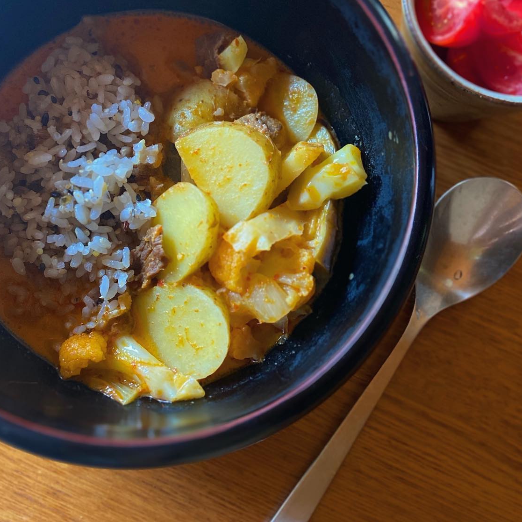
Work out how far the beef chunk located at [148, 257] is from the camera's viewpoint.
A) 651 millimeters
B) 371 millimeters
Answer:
B)
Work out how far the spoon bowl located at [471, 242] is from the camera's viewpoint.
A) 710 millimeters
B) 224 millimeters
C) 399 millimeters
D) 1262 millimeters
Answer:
C)
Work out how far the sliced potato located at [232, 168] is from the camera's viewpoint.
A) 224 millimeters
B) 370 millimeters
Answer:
B)
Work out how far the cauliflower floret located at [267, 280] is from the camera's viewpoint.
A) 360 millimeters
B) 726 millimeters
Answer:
A)
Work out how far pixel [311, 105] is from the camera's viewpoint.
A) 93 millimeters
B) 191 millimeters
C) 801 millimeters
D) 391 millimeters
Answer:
D)
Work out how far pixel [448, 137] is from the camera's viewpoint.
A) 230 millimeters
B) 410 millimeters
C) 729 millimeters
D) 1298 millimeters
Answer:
B)
